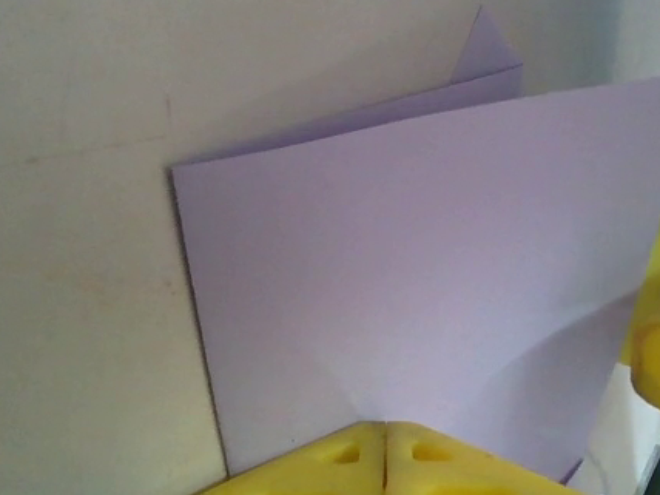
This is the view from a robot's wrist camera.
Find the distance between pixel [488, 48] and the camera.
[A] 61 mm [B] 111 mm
B
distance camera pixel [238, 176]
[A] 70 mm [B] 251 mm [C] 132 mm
A
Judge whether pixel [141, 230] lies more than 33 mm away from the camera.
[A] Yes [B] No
A
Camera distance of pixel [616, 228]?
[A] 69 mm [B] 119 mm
B
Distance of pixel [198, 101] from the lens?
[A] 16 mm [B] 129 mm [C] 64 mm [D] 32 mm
C
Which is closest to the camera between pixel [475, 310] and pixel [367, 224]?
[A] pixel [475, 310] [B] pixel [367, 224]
B
